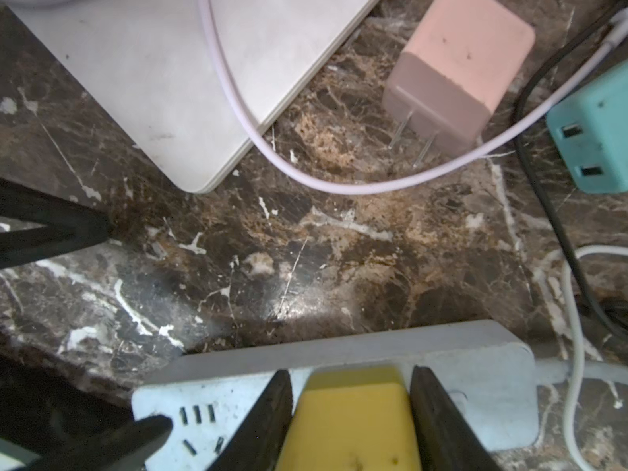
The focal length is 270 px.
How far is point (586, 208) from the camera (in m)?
0.128
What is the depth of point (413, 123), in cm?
11.4
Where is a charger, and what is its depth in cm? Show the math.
Pixel: (464, 52)
Edges: (403, 49), (497, 105)
Span in the image = √((497 − 403)² + (105 − 49)²) = 109 px
Real span ≈ 4.0 cm
Depth = focal length × real span ÷ span in the image = 270 × 4.0 ÷ 109 = 9.9 cm
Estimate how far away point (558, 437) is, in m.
0.141
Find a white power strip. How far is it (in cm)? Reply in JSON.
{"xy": [208, 388], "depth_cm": 11.6}
